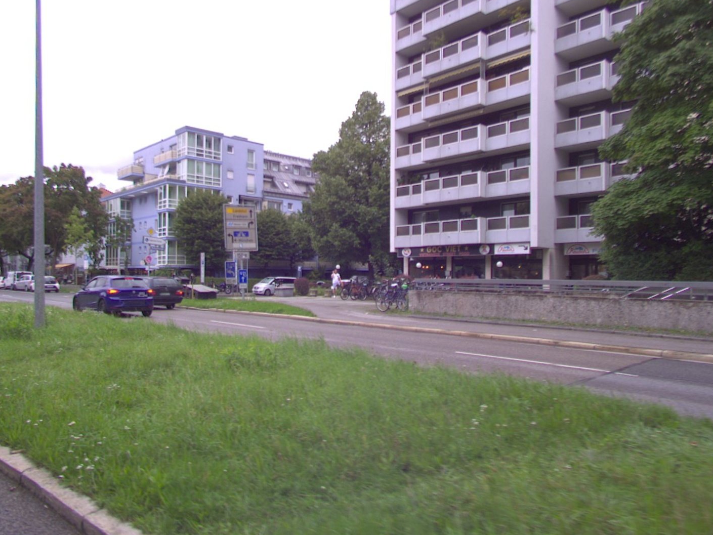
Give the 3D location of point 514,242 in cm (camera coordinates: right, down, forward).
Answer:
(929, -143, 3048)

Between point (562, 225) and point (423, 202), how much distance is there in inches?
344

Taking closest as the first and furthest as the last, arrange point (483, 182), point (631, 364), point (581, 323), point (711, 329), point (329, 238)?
point (631, 364), point (711, 329), point (581, 323), point (483, 182), point (329, 238)

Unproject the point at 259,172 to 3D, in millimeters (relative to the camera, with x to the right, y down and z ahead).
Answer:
(-11419, -10835, 58622)

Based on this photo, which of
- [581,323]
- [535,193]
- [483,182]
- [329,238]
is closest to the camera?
[581,323]

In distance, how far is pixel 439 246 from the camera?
110ft

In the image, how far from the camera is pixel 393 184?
37067 millimetres

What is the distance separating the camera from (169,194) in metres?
51.6

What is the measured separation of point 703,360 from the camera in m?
9.85

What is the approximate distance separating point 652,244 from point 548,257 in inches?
417

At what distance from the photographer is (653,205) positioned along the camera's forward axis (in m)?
17.5

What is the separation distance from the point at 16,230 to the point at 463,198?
43946 millimetres

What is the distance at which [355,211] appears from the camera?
40023 mm

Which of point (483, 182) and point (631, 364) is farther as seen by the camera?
point (483, 182)

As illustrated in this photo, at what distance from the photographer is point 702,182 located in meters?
17.4

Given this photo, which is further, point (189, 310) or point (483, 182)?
point (483, 182)

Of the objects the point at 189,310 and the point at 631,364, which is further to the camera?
the point at 189,310

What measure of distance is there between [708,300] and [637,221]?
5013 millimetres

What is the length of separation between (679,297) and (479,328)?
542cm

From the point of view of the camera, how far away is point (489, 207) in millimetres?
33390

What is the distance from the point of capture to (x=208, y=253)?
48494 millimetres

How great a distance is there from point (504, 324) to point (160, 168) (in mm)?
48349

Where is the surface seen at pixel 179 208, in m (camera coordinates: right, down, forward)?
(-18.03, -5.78, 50.19)
